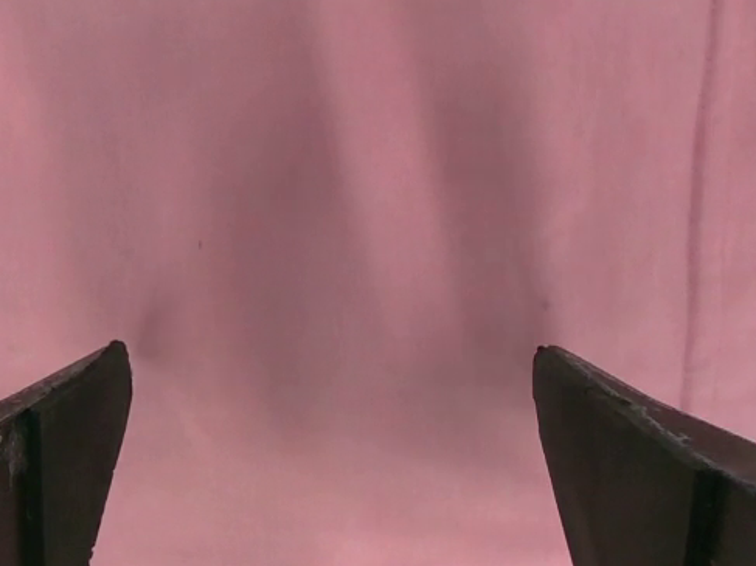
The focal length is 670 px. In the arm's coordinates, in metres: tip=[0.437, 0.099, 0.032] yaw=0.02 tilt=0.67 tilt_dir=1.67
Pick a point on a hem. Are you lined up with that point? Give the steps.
Hem: at (714, 123)
Spot straight below the gripper: (332, 348)
Gap right in the image ≈ 0.081 m
Gap up in the image ≈ 0.051 m
Image right, in the arm's axes = (cos(yaw), sin(yaw)) = (cos(0.02), sin(0.02)) = (1.000, 0.020)
Image up, in the arm's axes = (-sin(yaw), cos(yaw)) = (-0.020, 1.000)
Move = gap right · image right + gap up · image up = 0.081 · (1.000, 0.020) + 0.051 · (-0.020, 1.000) = (0.080, 0.053) m
Target = tip + move = (0.437, 0.099) + (0.080, 0.053) = (0.517, 0.152) m
Length of the move = √(0.080² + 0.053²) = 0.096 m
Lined up (within 0.02 m)? 0.096 ≥ 0.02, so no
